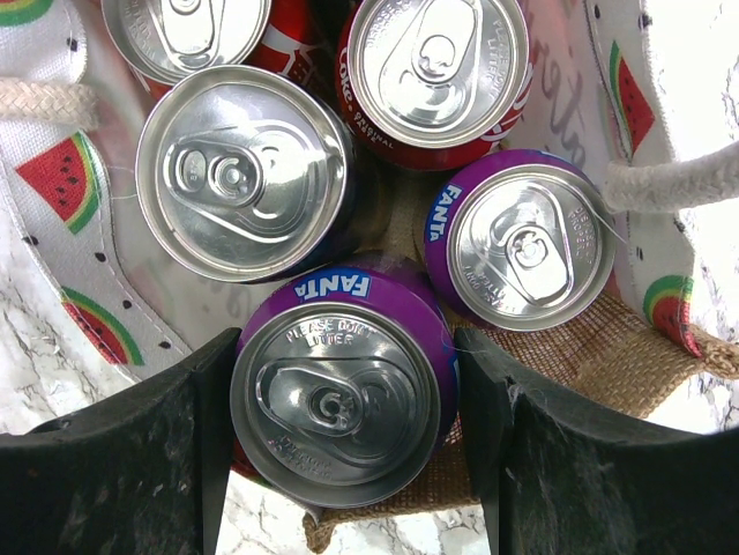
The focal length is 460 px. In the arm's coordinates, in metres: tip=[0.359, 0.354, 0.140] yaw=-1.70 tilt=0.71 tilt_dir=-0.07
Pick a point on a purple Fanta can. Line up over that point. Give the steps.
Purple Fanta can: at (335, 428)
Where the gripper would land: (350, 335)
Gap right in the image ≈ 0.000 m
Gap up in the image ≈ -0.009 m
Image right, in the arm's axes = (cos(yaw), sin(yaw)) = (cos(-1.70), sin(-1.70)) = (-0.129, -0.992)
Image up, in the arm's axes = (-sin(yaw), cos(yaw)) = (0.992, -0.129)
Move = gap right · image right + gap up · image up = 0.000 · (-0.129, -0.992) + (-0.009) · (0.992, -0.129) = (-0.009, 0.001) m
New position = tip + move = (0.359, 0.354) + (-0.009, 0.001) = (0.350, 0.355) m
Length of the move = √((-0.009)² + 0.001²) = 0.009 m
Lined up to begin with (within 0.02 m)? 0.009 < 0.02, so yes
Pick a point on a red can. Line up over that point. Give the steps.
Red can: at (437, 69)
Where the gripper would land: (350, 335)
Gap right in the image ≈ 0.027 m
Gap up in the image ≈ 0.082 m
Image right, in the arm's axes = (cos(yaw), sin(yaw)) = (cos(-1.70), sin(-1.70)) = (-0.129, -0.992)
Image up, in the arm's axes = (-sin(yaw), cos(yaw)) = (0.992, -0.129)
Move = gap right · image right + gap up · image up = 0.027 · (-0.129, -0.992) + 0.082 · (0.992, -0.129) = (0.078, -0.037) m
New position = tip + move = (0.359, 0.354) + (0.078, -0.037) = (0.437, 0.317) m
Length of the move = √(0.078² + (-0.037)²) = 0.086 m
Lined up to begin with (within 0.02 m)? 0.086 ≥ 0.02, so no
